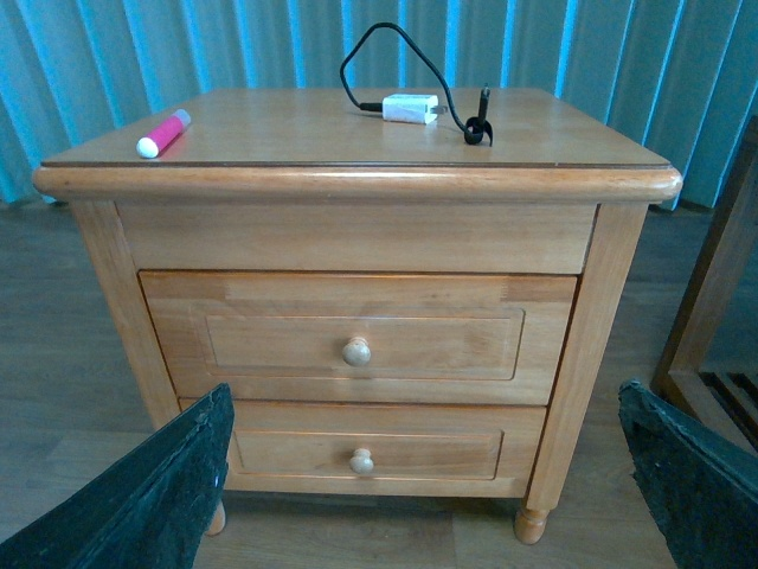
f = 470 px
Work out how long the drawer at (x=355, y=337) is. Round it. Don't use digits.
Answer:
Fourteen inches.
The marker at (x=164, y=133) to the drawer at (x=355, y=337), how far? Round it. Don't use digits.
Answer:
Nine inches.
